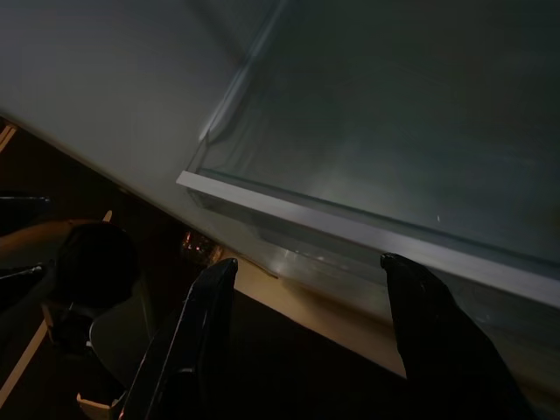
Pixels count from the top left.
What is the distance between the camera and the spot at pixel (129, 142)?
25.8 cm.
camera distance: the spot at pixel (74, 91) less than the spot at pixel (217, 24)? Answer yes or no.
Yes.
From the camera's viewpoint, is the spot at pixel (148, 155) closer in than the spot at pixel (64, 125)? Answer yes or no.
No.
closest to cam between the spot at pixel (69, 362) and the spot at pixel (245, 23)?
The spot at pixel (245, 23).
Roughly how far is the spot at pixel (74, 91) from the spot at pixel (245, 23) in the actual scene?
16.6 cm.
